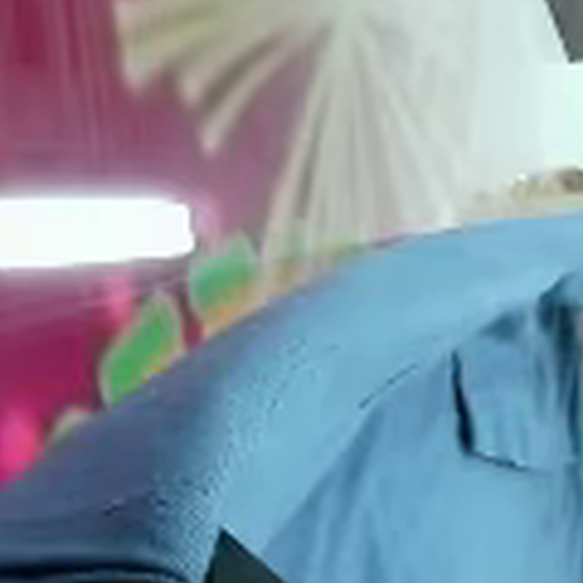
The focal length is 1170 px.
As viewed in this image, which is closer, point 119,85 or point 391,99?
point 119,85

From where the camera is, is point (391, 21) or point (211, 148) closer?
point (211, 148)

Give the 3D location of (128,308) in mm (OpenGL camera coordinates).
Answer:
(-51, -5, -363)

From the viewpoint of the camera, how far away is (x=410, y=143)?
0.594 metres

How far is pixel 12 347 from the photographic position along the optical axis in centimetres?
31.2

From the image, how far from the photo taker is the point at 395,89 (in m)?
0.584

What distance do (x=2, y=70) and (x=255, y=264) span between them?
144mm

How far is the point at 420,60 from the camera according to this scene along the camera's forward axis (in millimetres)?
619

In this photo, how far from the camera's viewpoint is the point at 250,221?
440 mm

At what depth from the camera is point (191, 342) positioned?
0.393 meters

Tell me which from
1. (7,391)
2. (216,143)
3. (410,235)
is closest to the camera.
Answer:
(7,391)

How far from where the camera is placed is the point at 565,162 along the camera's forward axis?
86.8cm

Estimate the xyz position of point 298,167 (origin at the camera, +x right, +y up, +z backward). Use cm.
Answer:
(0.3, 5.0, -48.1)

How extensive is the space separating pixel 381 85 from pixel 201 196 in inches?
7.33

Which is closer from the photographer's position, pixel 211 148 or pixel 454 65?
pixel 211 148

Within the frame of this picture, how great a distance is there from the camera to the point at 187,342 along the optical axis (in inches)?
15.33

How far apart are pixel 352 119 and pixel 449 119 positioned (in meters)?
0.130

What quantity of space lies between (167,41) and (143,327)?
0.332 ft

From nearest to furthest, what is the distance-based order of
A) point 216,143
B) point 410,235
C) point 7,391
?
point 7,391 < point 216,143 < point 410,235

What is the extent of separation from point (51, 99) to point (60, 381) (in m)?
0.082

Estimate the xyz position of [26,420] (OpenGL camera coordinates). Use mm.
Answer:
(-72, -35, -314)

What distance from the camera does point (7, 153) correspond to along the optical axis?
12.55 inches

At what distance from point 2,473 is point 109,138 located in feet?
0.380
